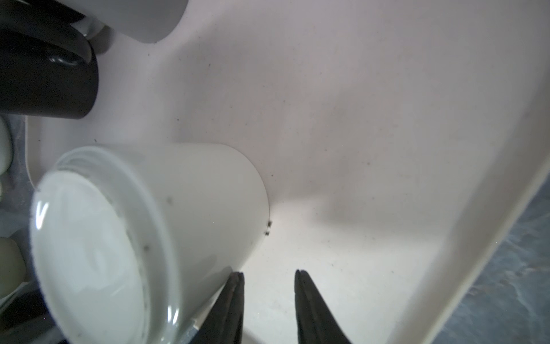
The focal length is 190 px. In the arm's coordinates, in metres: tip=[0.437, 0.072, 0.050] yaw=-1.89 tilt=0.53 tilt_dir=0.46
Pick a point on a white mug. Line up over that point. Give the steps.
White mug: at (109, 274)
Where the gripper would land: (287, 246)
Gap right in the image ≈ -0.044 m
Gap up in the image ≈ 0.017 m (measured in the arm's xy plane; from this camera angle, the point appears below the landing spot)
Image right, in the arm's axes = (cos(yaw), sin(yaw)) = (cos(-1.89), sin(-1.89)) = (-0.314, -0.949)
Image up, in the arm's axes = (-sin(yaw), cos(yaw)) = (0.949, -0.314)
Move = gap right · image right + gap up · image up = -0.044 · (-0.314, -0.949) + 0.017 · (0.949, -0.314) = (0.030, 0.036) m
Goal = tip + move = (0.437, 0.072) + (0.030, 0.036) = (0.467, 0.108) m
Length of the move = √(0.030² + 0.036²) = 0.047 m
Lined up to begin with (within 0.02 m)? 0.047 ≥ 0.02, so no
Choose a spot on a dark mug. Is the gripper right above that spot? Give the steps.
Dark mug: at (48, 62)
Where the gripper would land: (287, 246)
Gap right in the image ≈ -0.180 m
Gap up in the image ≈ 0.123 m
Image right, in the arm's axes = (cos(yaw), sin(yaw)) = (cos(-1.89), sin(-1.89)) = (-0.314, -0.949)
Image up, in the arm's axes = (-sin(yaw), cos(yaw)) = (0.949, -0.314)
Move = gap right · image right + gap up · image up = -0.180 · (-0.314, -0.949) + 0.123 · (0.949, -0.314) = (0.173, 0.132) m
Goal = tip + move = (0.437, 0.072) + (0.173, 0.132) = (0.610, 0.204) m
Length of the move = √(0.173² + 0.132²) = 0.218 m
Lined up (within 0.02 m)? 0.218 ≥ 0.02, so no
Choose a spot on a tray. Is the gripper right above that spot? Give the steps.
Tray: at (384, 117)
Where the gripper would land: (287, 246)
Gap right in the image ≈ 0.052 m
Gap up in the image ≈ 0.074 m
Image right, in the arm's axes = (cos(yaw), sin(yaw)) = (cos(-1.89), sin(-1.89)) = (-0.314, -0.949)
Image up, in the arm's axes = (-sin(yaw), cos(yaw)) = (0.949, -0.314)
Move = gap right · image right + gap up · image up = 0.052 · (-0.314, -0.949) + 0.074 · (0.949, -0.314) = (0.054, -0.073) m
Goal = tip + move = (0.437, 0.072) + (0.054, -0.073) = (0.491, -0.001) m
Length of the move = √(0.054² + (-0.073)²) = 0.091 m
Lined up (within 0.02 m)? 0.091 ≥ 0.02, so no
